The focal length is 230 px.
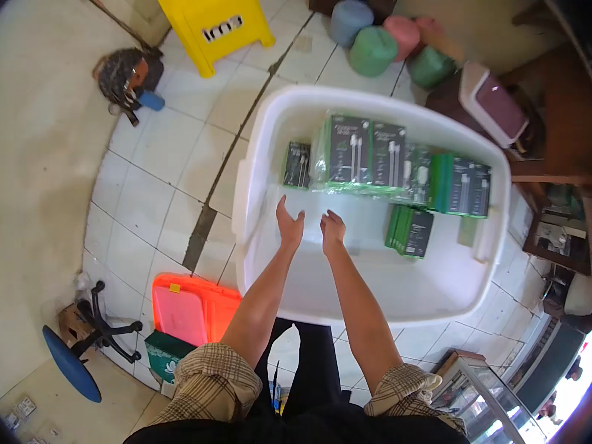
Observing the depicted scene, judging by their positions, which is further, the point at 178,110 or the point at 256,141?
the point at 178,110

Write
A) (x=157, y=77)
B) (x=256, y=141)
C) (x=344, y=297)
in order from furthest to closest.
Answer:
1. (x=157, y=77)
2. (x=256, y=141)
3. (x=344, y=297)

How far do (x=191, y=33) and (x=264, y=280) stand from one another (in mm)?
793

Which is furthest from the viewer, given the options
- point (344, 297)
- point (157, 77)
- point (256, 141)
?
point (157, 77)

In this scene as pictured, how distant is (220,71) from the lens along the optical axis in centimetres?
76.4

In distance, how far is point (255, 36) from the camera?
0.677 m

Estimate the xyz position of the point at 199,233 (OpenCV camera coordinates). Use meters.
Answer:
(-0.390, 0.048, 0.865)

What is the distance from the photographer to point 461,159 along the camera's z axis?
0.484m

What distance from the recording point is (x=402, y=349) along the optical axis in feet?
3.239

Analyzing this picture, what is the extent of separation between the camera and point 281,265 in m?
0.394

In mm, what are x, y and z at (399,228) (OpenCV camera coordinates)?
(359, 25, 734)

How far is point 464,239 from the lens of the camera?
0.594m

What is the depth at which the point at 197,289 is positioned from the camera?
883mm

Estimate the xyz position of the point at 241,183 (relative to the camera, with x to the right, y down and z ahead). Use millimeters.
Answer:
(-107, -76, 435)

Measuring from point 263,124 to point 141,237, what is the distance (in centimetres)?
80.9

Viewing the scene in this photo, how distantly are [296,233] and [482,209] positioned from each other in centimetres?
54.6

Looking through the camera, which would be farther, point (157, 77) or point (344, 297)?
point (157, 77)

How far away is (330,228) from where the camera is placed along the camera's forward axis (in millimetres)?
513

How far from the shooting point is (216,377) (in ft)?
0.639

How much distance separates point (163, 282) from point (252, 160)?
77.4 cm

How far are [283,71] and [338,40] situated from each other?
0.288m

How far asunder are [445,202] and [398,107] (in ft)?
0.915
